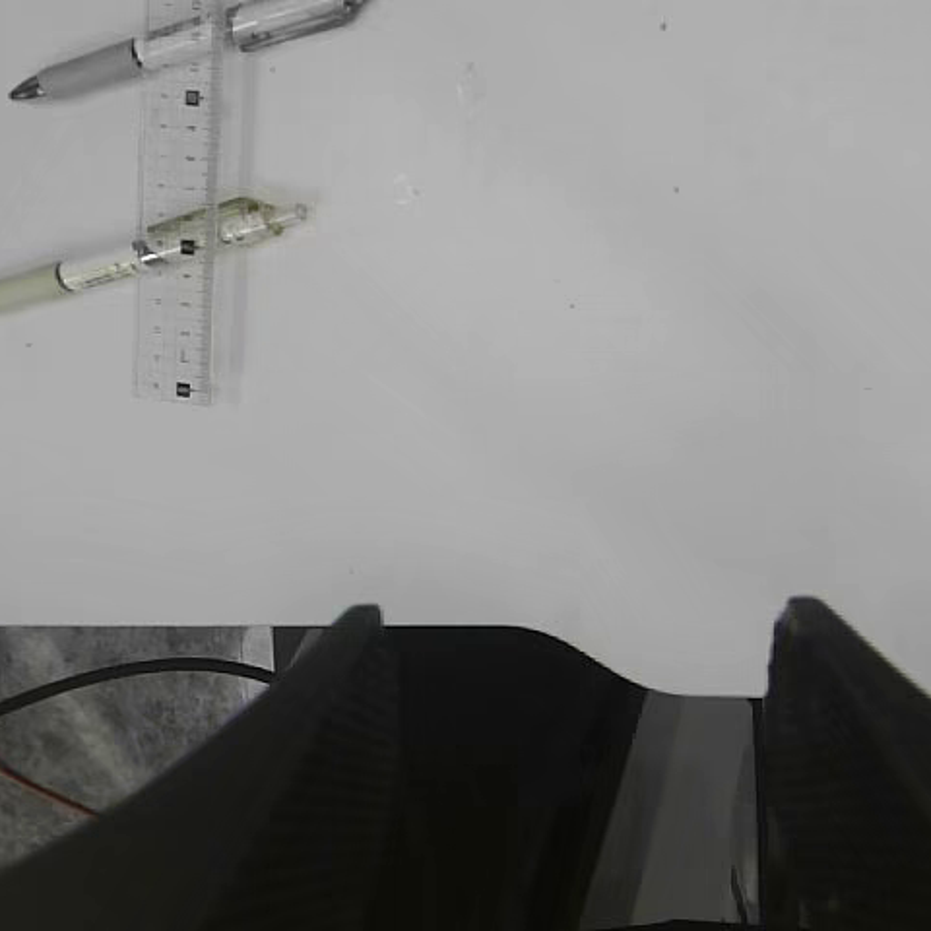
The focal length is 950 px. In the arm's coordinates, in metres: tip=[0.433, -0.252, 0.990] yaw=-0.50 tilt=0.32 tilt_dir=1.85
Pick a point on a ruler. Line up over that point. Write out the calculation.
Ruler: at (181, 134)
Where the gripper would land: (700, 385)
Offset right in the image: about -0.180 m
Offset up in the image: about 0.082 m
Image right, in the arm's axes = (cos(yaw), sin(yaw)) = (cos(-0.50), sin(-0.50)) = (0.878, -0.479)
Image up, in the arm's axes = (-sin(yaw), cos(yaw)) = (0.479, 0.878)
Move = offset right * image right + offset up * image up = -0.180 * (0.878, -0.479) + 0.082 * (0.479, 0.878) = (-0.119, 0.158) m
Goal = tip + move = (0.433, -0.252) + (-0.119, 0.158) = (0.314, -0.094) m
Length of the move = sqrt((-0.119)^2 + 0.158^2) = 0.198 m
Already lined up (within 0.02 m)? 0.198 >= 0.02, so no
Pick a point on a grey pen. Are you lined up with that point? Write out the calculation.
Grey pen: at (90, 72)
Where the gripper would land: (700, 385)
Offset right in the image: about -0.216 m
Offset up in the image: about 0.103 m
Image right, in the arm's axes = (cos(yaw), sin(yaw)) = (cos(-0.50), sin(-0.50)) = (0.878, -0.479)
Image up, in the arm's axes = (-sin(yaw), cos(yaw)) = (0.479, 0.878)
Move = offset right * image right + offset up * image up = -0.216 * (0.878, -0.479) + 0.103 * (0.479, 0.878) = (-0.140, 0.194) m
Goal = tip + move = (0.433, -0.252) + (-0.140, 0.194) = (0.293, -0.058) m
Length of the move = sqrt((-0.140)^2 + 0.194^2) = 0.239 m
Lined up (within 0.02 m)? 0.239 >= 0.02, so no
